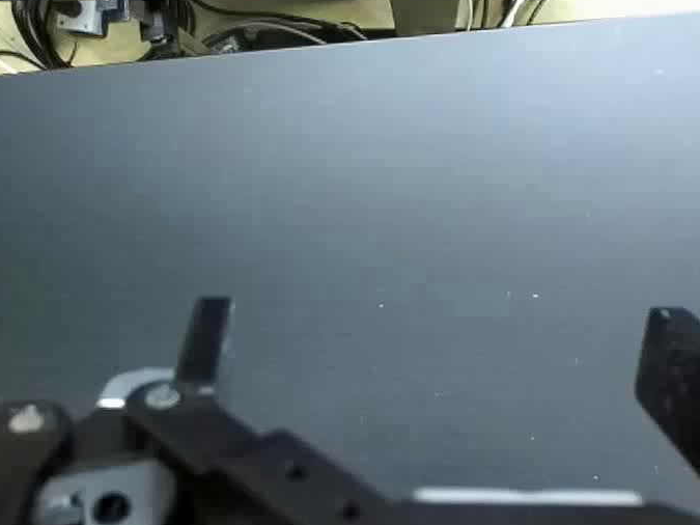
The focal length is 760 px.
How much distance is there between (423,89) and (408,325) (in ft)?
0.617

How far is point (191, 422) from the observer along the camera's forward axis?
10.9 centimetres

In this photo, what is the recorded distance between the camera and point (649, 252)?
1.961ft

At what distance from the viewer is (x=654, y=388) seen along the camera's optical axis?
161mm

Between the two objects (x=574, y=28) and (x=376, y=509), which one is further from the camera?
(x=574, y=28)

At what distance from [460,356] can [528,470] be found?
0.105m

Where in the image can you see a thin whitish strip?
(511,498)

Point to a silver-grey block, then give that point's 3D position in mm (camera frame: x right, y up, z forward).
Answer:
(143,490), at (-31, -34, 113)

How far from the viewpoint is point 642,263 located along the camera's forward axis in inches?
23.58

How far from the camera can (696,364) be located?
0.472ft

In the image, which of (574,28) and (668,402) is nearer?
(668,402)

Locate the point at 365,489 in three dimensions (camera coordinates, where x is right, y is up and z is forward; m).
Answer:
(0.002, -0.027, 0.090)

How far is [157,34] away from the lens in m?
0.636

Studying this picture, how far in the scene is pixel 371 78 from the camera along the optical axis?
60.3cm

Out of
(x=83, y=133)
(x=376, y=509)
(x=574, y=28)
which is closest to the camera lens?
(x=376, y=509)

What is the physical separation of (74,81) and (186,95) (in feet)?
0.320

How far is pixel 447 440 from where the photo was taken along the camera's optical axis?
2.056 feet

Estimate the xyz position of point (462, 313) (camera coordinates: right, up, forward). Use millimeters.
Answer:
(88, -41, 616)

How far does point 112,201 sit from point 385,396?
28.0cm
